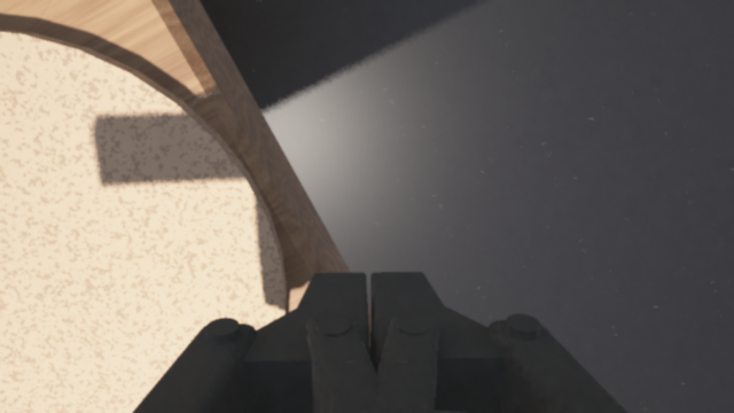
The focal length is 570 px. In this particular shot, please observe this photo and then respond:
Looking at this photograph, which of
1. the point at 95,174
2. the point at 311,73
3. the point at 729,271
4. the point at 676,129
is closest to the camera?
the point at 95,174

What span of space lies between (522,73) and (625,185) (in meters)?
0.301

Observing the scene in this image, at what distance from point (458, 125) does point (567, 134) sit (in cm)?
20.2

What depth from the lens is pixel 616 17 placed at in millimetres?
967

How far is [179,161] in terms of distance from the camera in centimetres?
9.7

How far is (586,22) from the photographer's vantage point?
965 millimetres

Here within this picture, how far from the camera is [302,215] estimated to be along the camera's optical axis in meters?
0.117

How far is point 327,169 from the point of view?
40.07 inches

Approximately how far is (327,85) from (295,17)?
12.0 cm

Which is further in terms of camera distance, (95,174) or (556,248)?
(556,248)

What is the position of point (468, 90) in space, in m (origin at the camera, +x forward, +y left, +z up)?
(0.989, -0.177, 0.203)

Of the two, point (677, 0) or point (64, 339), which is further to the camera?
point (677, 0)

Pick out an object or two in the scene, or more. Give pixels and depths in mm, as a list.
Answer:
- coaster (115, 231): 100 mm

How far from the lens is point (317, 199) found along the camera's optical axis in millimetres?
1035

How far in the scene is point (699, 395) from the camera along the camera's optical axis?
4.108ft

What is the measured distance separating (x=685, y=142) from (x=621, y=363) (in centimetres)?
48.0

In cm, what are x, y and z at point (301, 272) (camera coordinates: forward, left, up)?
(11.0, 1.3, -1.3)

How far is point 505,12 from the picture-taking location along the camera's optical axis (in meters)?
0.950
